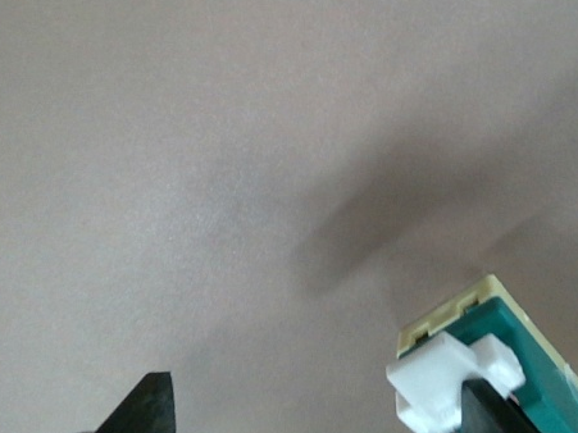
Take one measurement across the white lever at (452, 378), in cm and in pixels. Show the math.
True size ≈ 3.9 cm
Endpoints: (397, 414), (505, 344)
Size in the image = √((505 - 397)² + (414 - 344)²) = 129 px
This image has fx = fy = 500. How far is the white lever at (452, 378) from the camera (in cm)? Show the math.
Depth = focal length · true size / size in the image = 500 · 3.9 / 129 = 15.1 cm
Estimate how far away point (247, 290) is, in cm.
19.6
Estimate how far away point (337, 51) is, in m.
0.164
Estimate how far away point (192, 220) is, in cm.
19.1
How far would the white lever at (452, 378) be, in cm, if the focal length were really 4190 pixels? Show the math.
Depth = focal length · true size / size in the image = 4190 · 3.9 / 129 = 126.7 cm
